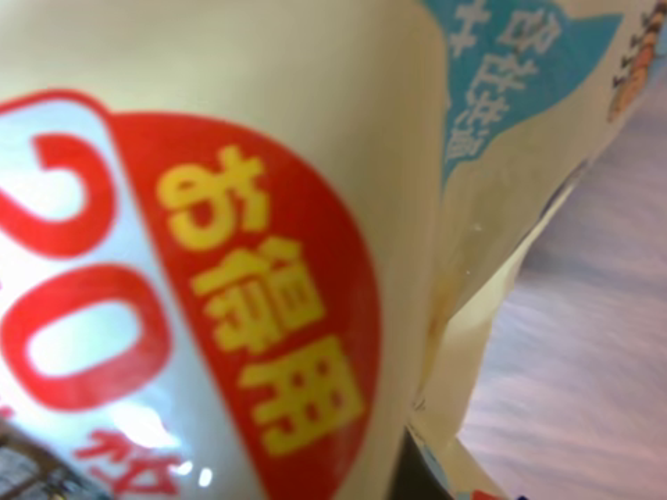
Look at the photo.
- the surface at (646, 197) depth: 17.0 cm
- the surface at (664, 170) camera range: 16.4 cm
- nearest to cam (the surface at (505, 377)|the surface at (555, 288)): the surface at (555, 288)
